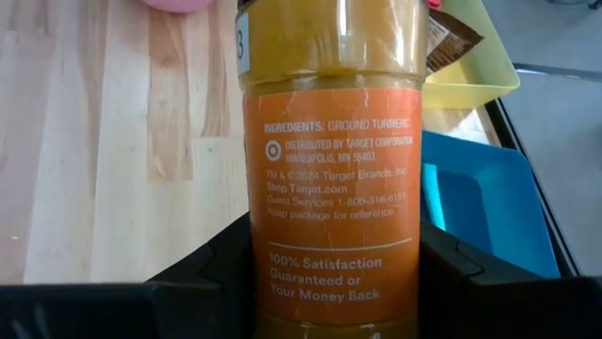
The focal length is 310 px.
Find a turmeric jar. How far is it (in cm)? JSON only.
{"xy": [328, 141], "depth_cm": 6.2}
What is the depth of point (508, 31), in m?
2.209
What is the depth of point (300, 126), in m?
0.062
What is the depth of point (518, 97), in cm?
195.2
